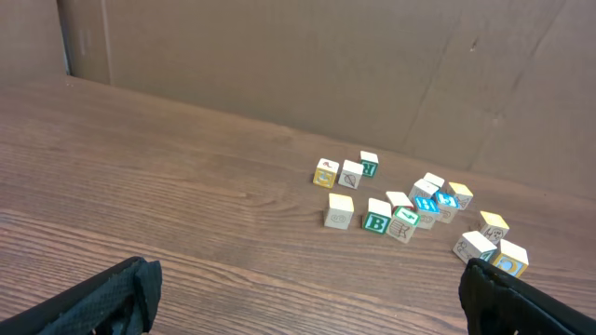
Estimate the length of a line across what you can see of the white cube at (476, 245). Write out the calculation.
Actual size ≈ 3.8 cm
Endpoints: (464, 260), (484, 237)
Size in pixels = √((484 - 464)² + (260 - 237)²) = 30 px
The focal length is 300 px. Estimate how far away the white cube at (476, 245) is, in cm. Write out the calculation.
Depth = focal length × actual size / size in pixels = 300 × 3.8 / 30 = 38.0 cm
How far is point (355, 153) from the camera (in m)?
0.586
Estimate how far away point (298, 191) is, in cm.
43.6
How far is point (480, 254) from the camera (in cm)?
35.7
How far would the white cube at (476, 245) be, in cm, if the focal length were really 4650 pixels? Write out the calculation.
Depth = focal length × actual size / size in pixels = 4650 × 3.8 / 30 = 589.0 cm
